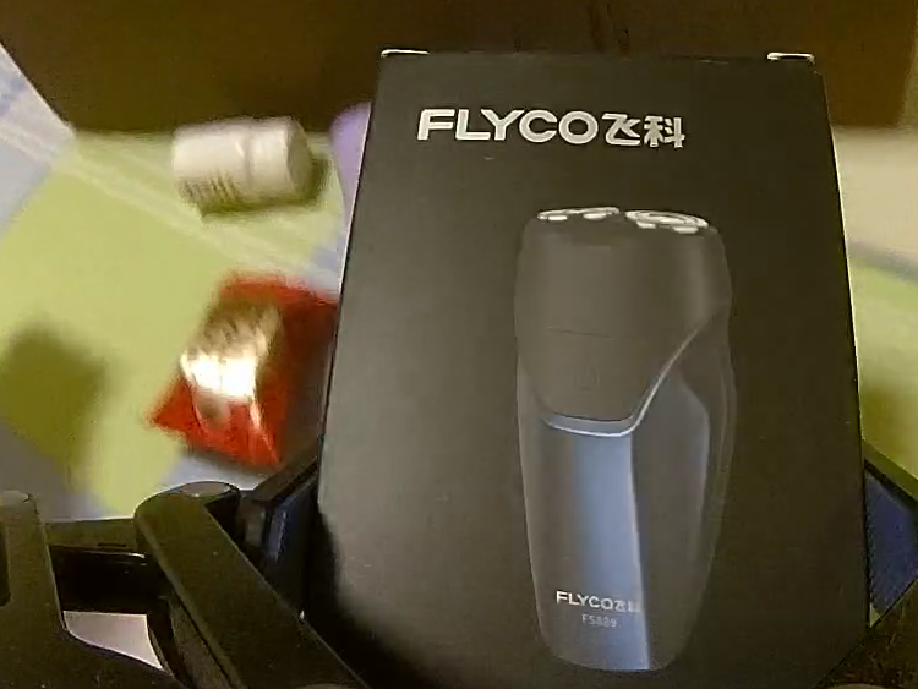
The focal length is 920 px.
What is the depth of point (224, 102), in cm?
31.8
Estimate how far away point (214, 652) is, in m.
0.063
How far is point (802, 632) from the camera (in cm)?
9.4
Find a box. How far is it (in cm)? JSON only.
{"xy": [594, 468], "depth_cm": 9.9}
